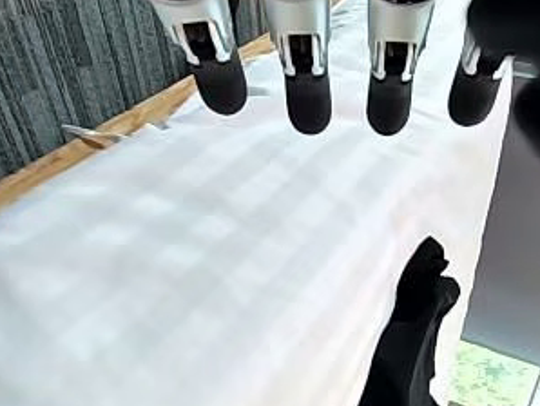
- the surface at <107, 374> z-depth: 30.7 cm.
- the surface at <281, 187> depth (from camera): 46.8 cm.
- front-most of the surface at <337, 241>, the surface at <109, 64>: The surface at <337, 241>.
